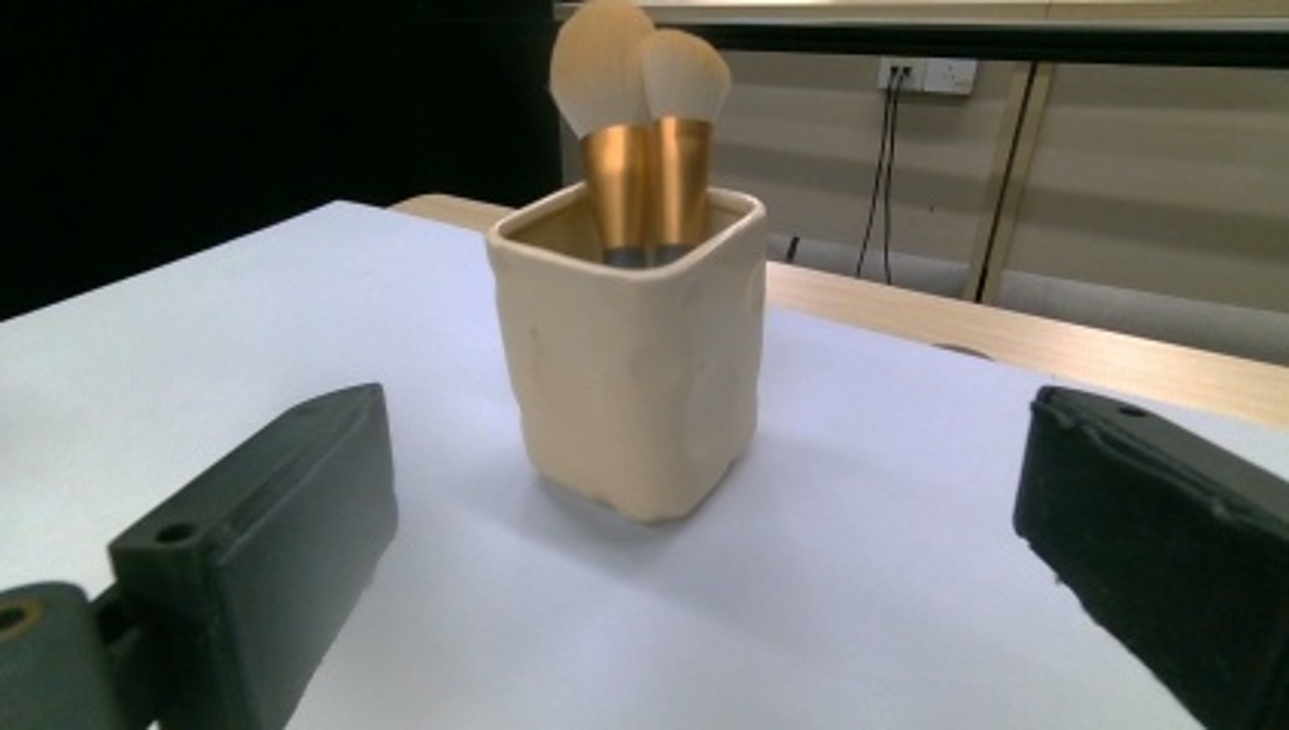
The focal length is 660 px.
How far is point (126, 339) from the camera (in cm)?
41.0
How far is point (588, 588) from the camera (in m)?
0.23
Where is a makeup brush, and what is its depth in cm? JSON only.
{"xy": [597, 83], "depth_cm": 24.4}
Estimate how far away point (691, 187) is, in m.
0.24
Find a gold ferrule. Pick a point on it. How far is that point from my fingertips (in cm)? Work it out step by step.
Where the fingertips would meet: at (695, 402), depth ≈ 11.2 cm
Gold ferrule: at (682, 144), depth ≈ 24.0 cm
Ahead = object depth − fingertip depth = 24.0 − 11.2 = 12.8 cm
Right of the fingertips ≈ 0.5 cm
Down from the fingertips ≈ -8.6 cm
Straight-line distance = √(ahead² + right² + down²) = √(12.8² + 0.5² + (-8.6)²) = 15.4 cm
